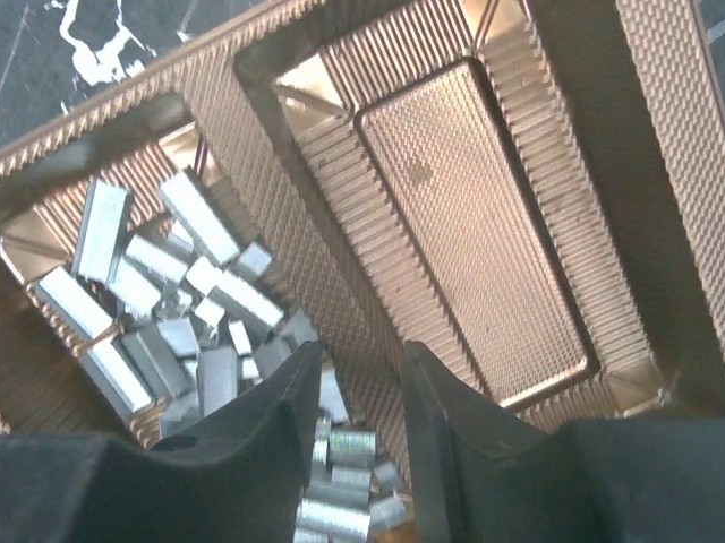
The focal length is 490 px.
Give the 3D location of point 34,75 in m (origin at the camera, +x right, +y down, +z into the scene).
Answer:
(-0.110, -0.066, 0.165)

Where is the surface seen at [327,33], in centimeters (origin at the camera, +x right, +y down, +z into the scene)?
(-1.1, -8.0, 16.5)

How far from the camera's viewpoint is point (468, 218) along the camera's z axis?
0.611 ft

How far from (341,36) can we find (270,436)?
13.8 centimetres

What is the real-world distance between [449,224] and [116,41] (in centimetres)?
13.1

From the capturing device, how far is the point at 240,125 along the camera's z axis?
0.463 feet

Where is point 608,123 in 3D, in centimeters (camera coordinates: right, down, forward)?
(8.3, -4.9, 16.3)

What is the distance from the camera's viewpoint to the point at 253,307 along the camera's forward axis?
0.18 metres

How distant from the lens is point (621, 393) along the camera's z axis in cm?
21.1

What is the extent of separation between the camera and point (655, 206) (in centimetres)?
16.0

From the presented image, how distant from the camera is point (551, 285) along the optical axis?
0.20 meters

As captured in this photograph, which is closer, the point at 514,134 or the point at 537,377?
the point at 514,134

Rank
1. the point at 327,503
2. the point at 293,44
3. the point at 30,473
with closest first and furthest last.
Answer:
the point at 30,473 → the point at 293,44 → the point at 327,503

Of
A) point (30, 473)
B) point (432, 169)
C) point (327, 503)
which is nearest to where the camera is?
point (30, 473)

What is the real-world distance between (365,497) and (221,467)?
0.17 m

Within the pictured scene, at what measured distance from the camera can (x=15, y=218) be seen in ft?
0.57

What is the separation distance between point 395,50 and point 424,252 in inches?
2.87

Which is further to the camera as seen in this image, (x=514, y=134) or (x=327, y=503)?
(x=327, y=503)

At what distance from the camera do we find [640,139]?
151 millimetres

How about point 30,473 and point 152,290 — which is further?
point 152,290

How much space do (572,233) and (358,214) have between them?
84mm

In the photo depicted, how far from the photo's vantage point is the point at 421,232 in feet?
0.61

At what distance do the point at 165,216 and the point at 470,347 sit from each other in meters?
0.13
